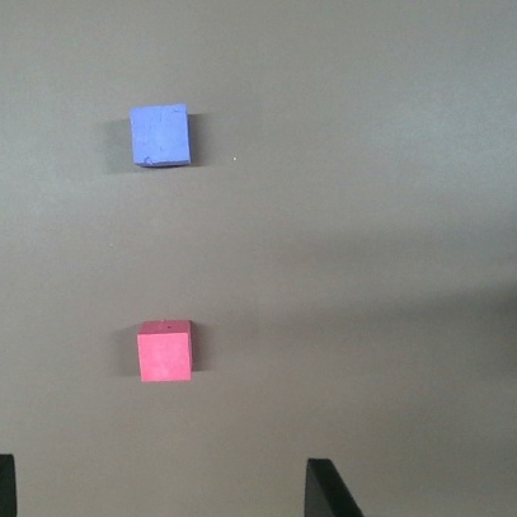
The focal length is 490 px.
**How much should the hand move up or down, in its own frame, to line up with the purple-blue cube at pixel x=160, y=145? Give it in mm.**
up by 197 millimeters

**How far does the hand have to reach forward to get level with the red-pink cube at pixel x=164, y=339? Give it in mm.**
about 413 millimeters

**With a tolerance of 19 millimeters, is the gripper pointed at the red-pink cube at pixel x=164, y=339? True or false?**
false

**How far into the scene is the purple-blue cube at pixel x=160, y=145, counting from the camera? Give it in mm.**
about 536 millimeters

**With respect to the gripper, is the purple-blue cube at pixel x=160, y=145 located on the left or on the right?**
left

